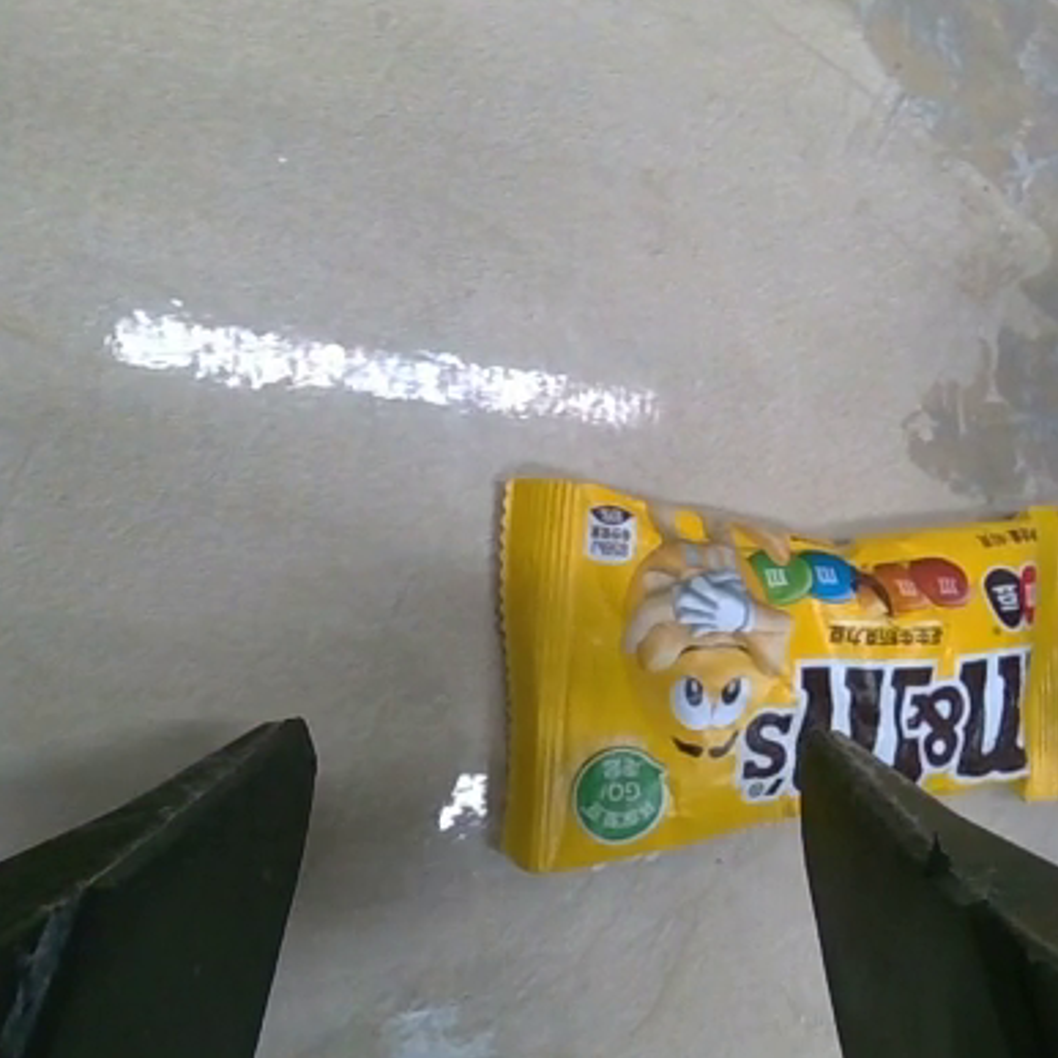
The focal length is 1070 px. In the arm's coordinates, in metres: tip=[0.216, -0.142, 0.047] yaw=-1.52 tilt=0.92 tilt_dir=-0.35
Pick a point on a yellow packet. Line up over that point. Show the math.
Yellow packet: at (676, 635)
Where the gripper would land: (460, 714)
Offset right in the image ~ 0.032 m
Offset up in the image ~ 0.013 m
Image right, in the arm's axes = (cos(yaw), sin(yaw)) = (cos(-1.52), sin(-1.52)) = (0.051, -0.999)
Image up, in the arm's axes = (-sin(yaw), cos(yaw)) = (0.999, 0.051)
Move = offset right * image right + offset up * image up = 0.032 * (0.051, -0.999) + 0.013 * (0.999, 0.051) = (0.015, -0.031) m
Goal = tip + move = (0.216, -0.142) + (0.015, -0.031) = (0.231, -0.173) m
Distance to move = sqrt(0.015**2 + (-0.031)**2) = 0.034 m
Already lined up (within 0.02 m)? 0.034 >= 0.02, so no
